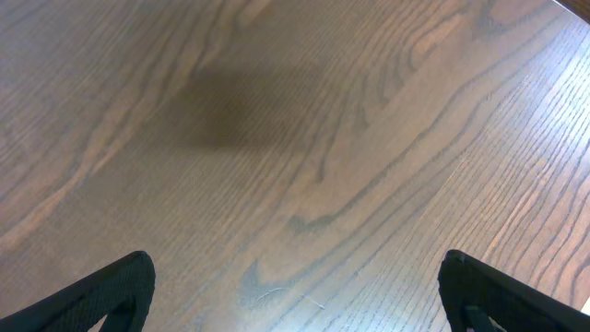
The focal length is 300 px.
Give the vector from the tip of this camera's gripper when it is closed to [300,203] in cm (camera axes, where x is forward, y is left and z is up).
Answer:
(20.7, -0.9, -0.4)

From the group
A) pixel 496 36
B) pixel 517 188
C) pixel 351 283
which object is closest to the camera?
pixel 351 283

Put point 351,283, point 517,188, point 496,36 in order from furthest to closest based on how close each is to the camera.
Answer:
point 496,36, point 517,188, point 351,283

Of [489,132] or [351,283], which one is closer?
[351,283]

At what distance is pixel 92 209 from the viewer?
0.968 ft

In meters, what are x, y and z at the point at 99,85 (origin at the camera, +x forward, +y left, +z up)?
(0.322, 0.210, 0.086)

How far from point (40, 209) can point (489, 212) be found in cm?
45.3

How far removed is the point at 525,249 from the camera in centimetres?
29.7

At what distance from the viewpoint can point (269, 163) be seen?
30.9 cm

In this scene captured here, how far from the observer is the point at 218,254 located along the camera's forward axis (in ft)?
0.949

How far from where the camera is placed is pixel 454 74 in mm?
335

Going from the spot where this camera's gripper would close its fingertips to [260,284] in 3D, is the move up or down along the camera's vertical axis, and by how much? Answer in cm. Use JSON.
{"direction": "down", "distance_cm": 7.9}

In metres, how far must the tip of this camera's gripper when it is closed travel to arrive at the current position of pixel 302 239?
0.203

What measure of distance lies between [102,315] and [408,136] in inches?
12.05

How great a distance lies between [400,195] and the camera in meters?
0.305

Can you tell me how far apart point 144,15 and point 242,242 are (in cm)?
28.0

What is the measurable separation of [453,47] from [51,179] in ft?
1.499

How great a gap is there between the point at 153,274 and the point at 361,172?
243 millimetres

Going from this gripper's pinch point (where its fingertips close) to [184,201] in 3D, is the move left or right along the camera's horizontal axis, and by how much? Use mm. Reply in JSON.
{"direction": "left", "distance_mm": 107}

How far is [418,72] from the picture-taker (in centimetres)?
33.4

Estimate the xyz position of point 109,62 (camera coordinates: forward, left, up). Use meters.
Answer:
(0.328, 0.202, 0.113)

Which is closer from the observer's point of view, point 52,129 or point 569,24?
point 52,129

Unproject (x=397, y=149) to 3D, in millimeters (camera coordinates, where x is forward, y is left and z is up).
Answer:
(315, -111, 16)

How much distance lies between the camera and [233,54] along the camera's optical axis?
0.333 meters

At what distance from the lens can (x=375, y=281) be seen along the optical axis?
0.943 feet

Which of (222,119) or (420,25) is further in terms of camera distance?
(420,25)

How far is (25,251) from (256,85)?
0.280 m
